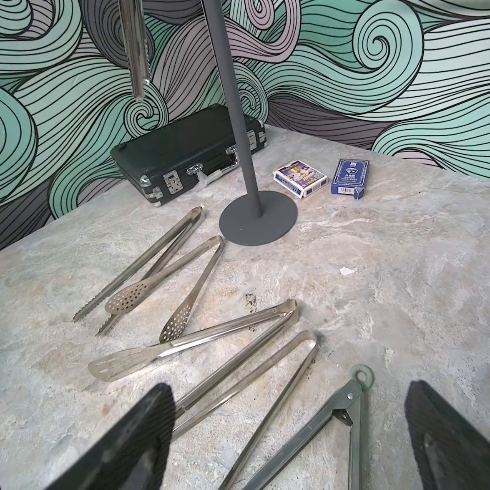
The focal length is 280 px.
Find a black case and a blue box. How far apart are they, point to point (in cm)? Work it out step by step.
Black case: pixel (161, 160), depth ≈ 57.2 cm
Blue box: pixel (350, 176), depth ≈ 55.0 cm
Offset in the image plane ≈ 38.1 cm
Depth offset = 57.2 - 55.0 = 2.2 cm
Distance = √(offset in the image plane² + depth offset²) = √(38.1² + 2.2²) = 38.2 cm
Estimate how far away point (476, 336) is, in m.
0.328
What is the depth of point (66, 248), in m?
0.526
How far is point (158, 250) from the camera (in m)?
0.488
